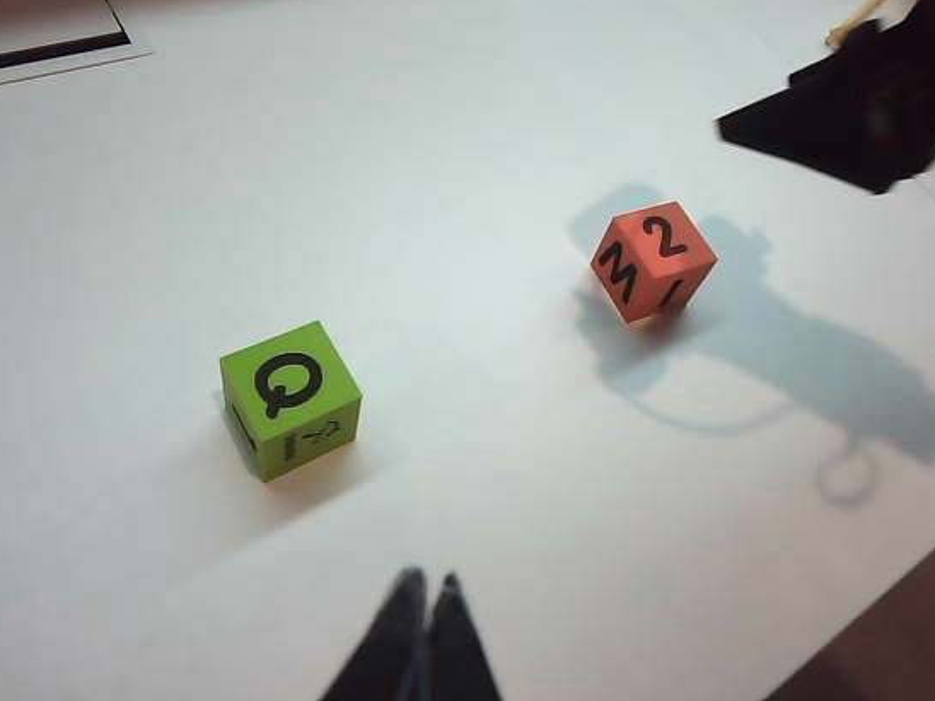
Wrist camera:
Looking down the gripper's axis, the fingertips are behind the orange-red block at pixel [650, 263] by 0.359m.
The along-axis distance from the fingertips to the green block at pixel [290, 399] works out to 0.235m.
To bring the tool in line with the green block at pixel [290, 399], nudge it left.
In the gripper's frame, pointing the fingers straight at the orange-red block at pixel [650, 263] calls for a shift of 0.093m to the right and 0.134m down.
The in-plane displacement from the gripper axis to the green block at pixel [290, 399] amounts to 0.097m to the left and 0.146m down.
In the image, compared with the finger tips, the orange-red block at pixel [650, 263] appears higher.
